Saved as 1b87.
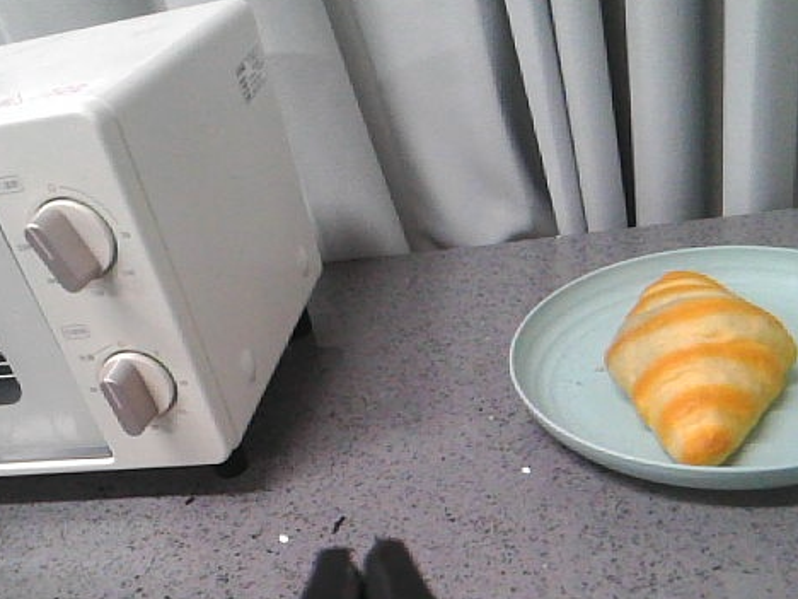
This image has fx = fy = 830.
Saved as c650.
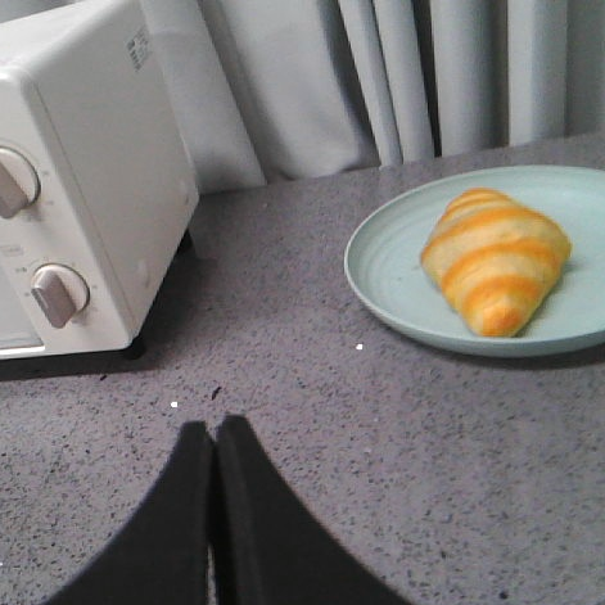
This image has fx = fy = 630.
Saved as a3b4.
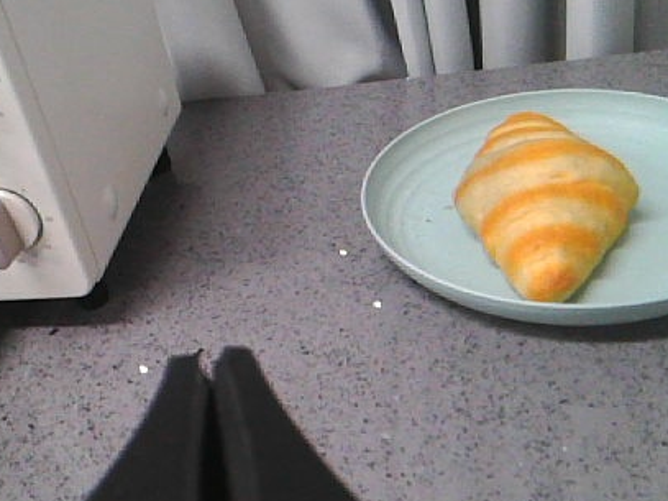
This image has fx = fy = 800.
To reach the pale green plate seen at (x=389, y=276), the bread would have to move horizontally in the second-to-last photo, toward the left.
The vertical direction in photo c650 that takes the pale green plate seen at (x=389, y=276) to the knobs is up.
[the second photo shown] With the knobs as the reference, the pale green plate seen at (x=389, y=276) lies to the right in the picture.
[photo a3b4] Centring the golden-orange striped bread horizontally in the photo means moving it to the left.
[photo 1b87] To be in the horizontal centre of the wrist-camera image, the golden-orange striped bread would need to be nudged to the left.
